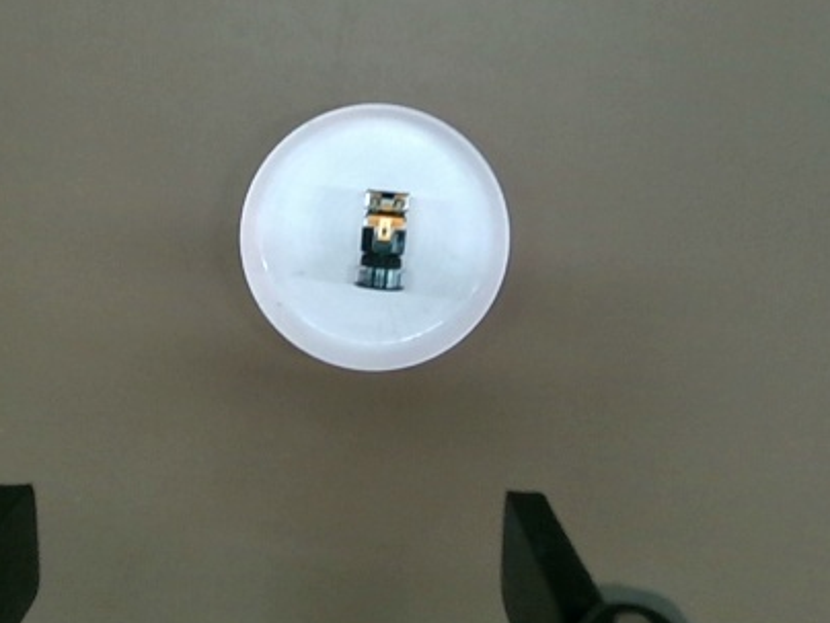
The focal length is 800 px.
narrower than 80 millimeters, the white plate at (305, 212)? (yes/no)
no
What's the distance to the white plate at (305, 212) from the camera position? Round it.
56 centimeters
